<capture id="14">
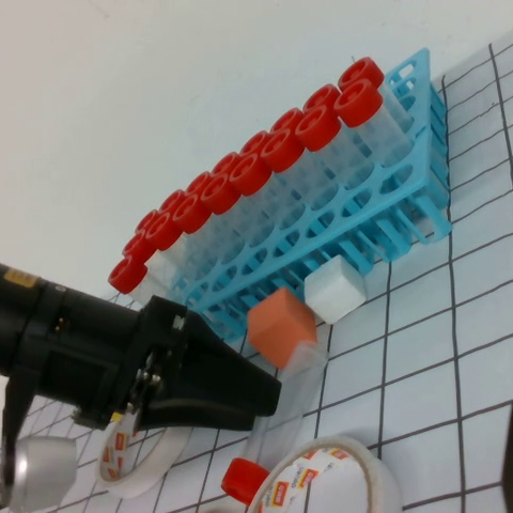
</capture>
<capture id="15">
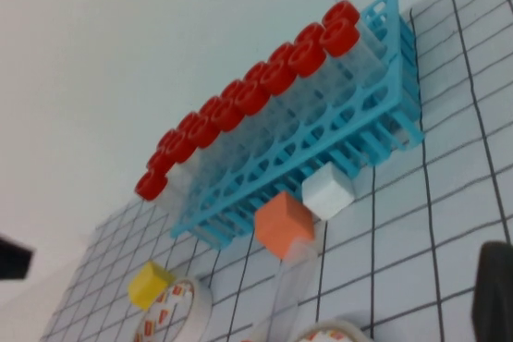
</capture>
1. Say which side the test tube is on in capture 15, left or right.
right
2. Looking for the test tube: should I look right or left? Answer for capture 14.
right
